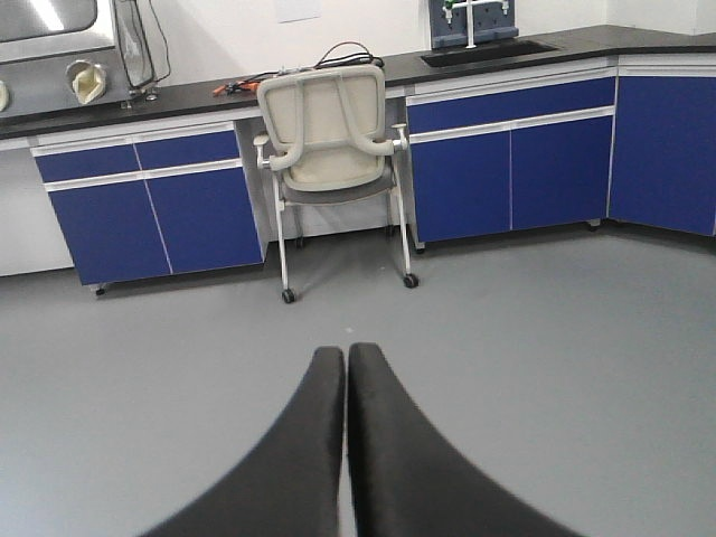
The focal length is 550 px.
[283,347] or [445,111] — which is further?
[445,111]

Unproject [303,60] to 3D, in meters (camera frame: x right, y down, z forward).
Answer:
(-0.192, -0.856, 2.595)

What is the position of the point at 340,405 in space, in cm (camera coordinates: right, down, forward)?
(-0.1, 2.6, 8.8)

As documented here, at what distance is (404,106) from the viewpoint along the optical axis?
81.99 inches

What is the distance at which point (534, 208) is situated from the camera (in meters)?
2.245

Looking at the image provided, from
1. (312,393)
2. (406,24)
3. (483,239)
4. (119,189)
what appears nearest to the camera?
(312,393)

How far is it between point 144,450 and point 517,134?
1666 millimetres

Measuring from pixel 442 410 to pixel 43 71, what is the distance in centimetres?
190.2

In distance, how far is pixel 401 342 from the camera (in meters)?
1.782

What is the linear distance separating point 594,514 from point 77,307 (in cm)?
206.5

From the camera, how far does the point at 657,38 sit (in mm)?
2029

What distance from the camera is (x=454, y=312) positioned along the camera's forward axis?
6.279 ft

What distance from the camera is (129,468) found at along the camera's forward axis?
1482 millimetres

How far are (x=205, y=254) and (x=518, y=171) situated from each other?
4.307 ft

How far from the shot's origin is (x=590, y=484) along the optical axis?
3.959ft

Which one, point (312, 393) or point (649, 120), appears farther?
point (649, 120)

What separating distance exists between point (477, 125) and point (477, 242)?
54.0cm

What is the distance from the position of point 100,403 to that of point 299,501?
6.252 feet

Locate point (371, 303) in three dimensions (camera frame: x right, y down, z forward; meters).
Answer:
(0.102, 0.225, 2.047)

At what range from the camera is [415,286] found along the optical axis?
6.932 ft

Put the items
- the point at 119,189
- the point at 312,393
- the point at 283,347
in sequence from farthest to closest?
the point at 119,189 → the point at 283,347 → the point at 312,393

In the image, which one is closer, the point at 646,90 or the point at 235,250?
the point at 646,90

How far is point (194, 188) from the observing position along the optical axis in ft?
7.123
